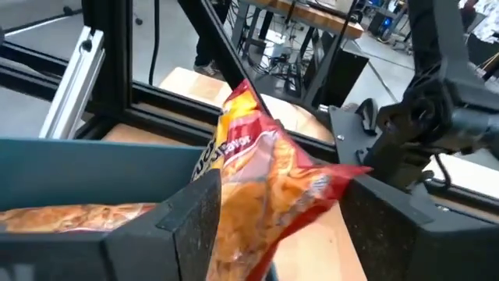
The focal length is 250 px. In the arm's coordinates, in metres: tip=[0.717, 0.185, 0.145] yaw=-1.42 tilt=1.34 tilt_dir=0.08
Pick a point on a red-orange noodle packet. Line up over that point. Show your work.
Red-orange noodle packet: at (261, 168)
Where the gripper would land: (274, 183)
Error right in the image ≈ -0.009 m
Error up in the image ≈ -0.003 m
Image right, in the arm's axes = (cos(yaw), sin(yaw)) = (cos(-1.42), sin(-1.42)) = (0.150, -0.989)
Image up, in the arm's axes = (-sin(yaw), cos(yaw)) = (0.989, 0.150)
Move = error right * image right + error up * image up = -0.009 * (0.150, -0.989) + (-0.003) * (0.989, 0.150) = (-0.004, 0.008) m
Goal = tip + move = (0.717, 0.185) + (-0.004, 0.008) = (0.713, 0.193) m
Length of the move = sqrt((-0.004)^2 + 0.008^2) = 0.009 m
Already lined up (within 0.02 m)? 0.009 < 0.02, so yes
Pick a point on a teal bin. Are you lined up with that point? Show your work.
Teal bin: at (93, 159)
Where the gripper would land: (274, 183)
Error right in the image ≈ -0.109 m
Error up in the image ≈ 0.061 m
Image right, in the arm's axes = (cos(yaw), sin(yaw)) = (cos(-1.42), sin(-1.42)) = (0.150, -0.989)
Image up, in the arm's axes = (-sin(yaw), cos(yaw)) = (0.989, 0.150)
Move = error right * image right + error up * image up = -0.109 * (0.150, -0.989) + 0.061 * (0.989, 0.150) = (0.044, 0.117) m
Goal = tip + move = (0.717, 0.185) + (0.044, 0.117) = (0.761, 0.302) m
Length of the move = sqrt(0.044^2 + 0.117^2) = 0.125 m
Lined up (within 0.02 m)? 0.125 >= 0.02, so no
